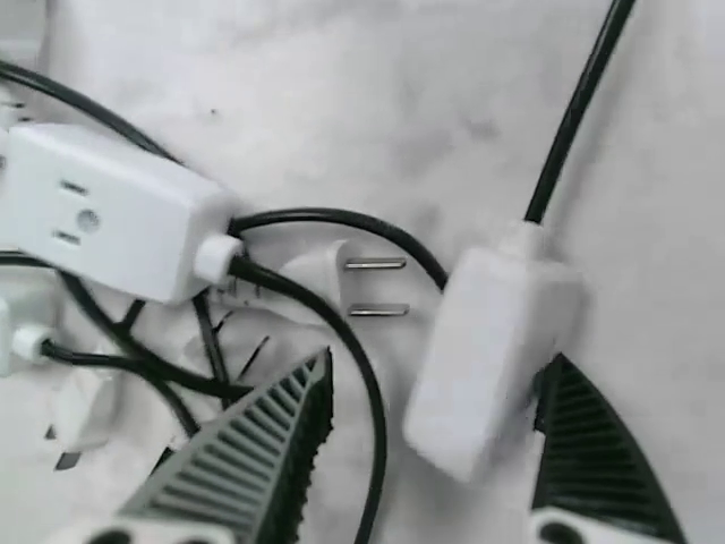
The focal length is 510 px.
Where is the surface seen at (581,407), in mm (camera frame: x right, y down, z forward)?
(46, 28, 104)

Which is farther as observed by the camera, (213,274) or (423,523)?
(423,523)

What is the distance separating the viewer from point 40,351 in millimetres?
143

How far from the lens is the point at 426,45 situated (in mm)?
111

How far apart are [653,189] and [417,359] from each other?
2.63 inches

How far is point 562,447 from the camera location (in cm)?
9.6

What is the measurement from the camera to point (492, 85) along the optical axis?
4.38 inches

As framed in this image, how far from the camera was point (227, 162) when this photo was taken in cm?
12.6

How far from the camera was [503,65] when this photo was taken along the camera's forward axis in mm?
110

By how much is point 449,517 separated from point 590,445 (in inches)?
2.65

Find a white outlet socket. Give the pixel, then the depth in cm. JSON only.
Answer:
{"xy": [102, 226], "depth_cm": 11.2}

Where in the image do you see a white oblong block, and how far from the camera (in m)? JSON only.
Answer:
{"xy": [487, 351], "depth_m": 0.104}

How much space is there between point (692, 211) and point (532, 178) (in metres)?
0.034

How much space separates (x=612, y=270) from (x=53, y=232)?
0.414ft

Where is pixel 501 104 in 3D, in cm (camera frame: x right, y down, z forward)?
(3.2, -3.5, 11.2)

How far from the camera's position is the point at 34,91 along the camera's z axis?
0.128 meters

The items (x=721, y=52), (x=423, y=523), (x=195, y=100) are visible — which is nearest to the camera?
(x=721, y=52)

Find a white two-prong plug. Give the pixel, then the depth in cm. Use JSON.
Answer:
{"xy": [334, 282], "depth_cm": 12.8}

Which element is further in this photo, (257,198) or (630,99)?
(257,198)

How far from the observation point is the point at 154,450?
0.158 m
